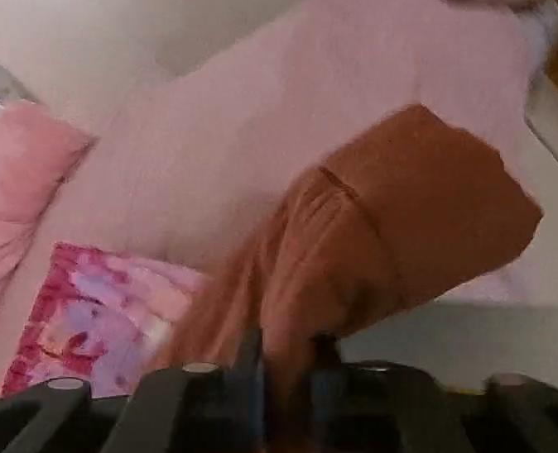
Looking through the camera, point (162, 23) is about 136.5 centimeters away.
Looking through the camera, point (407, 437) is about 7.5 centimeters away.
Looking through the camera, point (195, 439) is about 9.1 centimeters away.
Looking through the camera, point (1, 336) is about 58.3 centimeters away.
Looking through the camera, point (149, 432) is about 7.6 centimeters away.
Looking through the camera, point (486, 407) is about 8.5 centimeters away.
